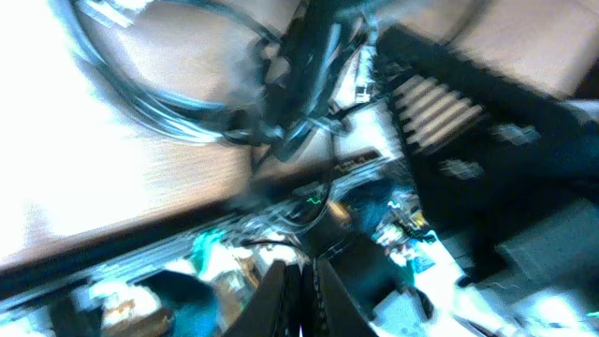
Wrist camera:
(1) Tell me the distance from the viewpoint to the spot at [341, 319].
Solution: Approx. 2.4 in
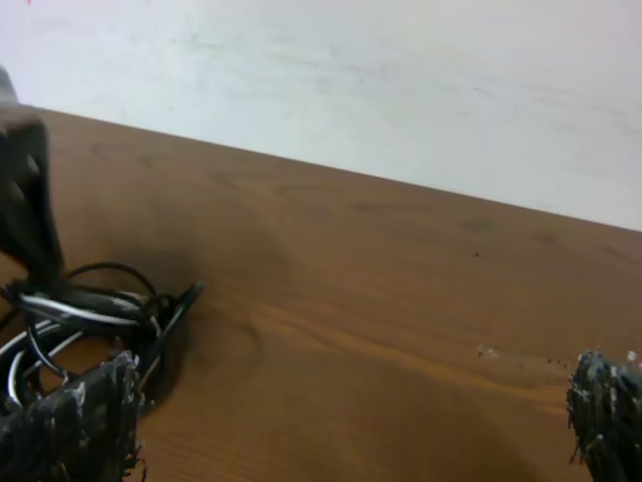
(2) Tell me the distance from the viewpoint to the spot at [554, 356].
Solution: Approx. 13.3 in
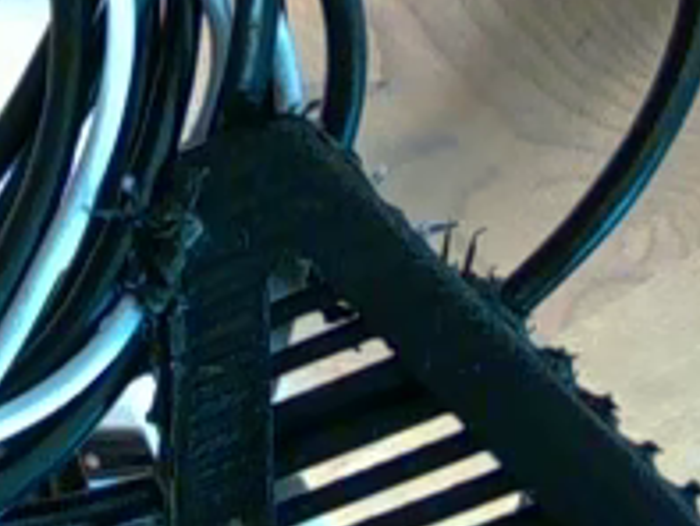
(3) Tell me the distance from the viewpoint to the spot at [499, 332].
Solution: Approx. 4.7 in
